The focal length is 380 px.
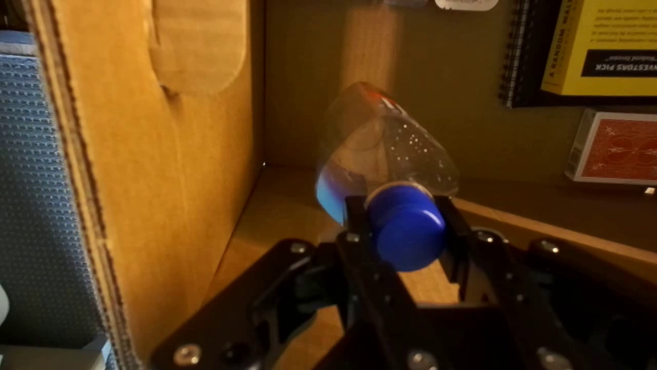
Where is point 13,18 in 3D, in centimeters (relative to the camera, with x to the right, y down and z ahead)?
(-88.2, -46.3, 104.5)

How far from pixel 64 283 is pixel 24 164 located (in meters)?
0.485

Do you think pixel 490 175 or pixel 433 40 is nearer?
pixel 433 40

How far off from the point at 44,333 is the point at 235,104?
180.9cm

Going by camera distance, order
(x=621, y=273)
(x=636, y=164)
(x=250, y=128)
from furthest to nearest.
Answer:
(x=636, y=164) → (x=250, y=128) → (x=621, y=273)

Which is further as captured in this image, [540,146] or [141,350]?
[540,146]

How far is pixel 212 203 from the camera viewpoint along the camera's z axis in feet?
0.629

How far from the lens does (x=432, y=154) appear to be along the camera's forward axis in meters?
0.191

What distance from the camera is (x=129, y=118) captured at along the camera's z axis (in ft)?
0.345

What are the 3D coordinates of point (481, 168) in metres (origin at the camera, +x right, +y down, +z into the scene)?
(0.142, -0.017, 0.356)

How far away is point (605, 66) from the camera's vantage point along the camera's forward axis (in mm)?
283

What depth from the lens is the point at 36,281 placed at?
141.8cm

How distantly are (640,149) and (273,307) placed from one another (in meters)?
0.377

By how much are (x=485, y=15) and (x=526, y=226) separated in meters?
0.169

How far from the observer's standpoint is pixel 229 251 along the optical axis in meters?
0.224

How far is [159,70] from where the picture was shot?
12.2cm

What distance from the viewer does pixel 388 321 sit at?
0.264 feet

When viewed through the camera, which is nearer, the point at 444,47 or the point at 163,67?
the point at 163,67

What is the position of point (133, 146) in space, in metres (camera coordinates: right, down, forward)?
(-0.056, -0.011, 0.108)

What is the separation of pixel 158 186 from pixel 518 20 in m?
0.301

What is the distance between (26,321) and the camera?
4.884 ft

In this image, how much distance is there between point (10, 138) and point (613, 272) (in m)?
1.545

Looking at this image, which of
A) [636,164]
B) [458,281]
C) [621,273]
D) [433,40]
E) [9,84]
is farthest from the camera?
[9,84]
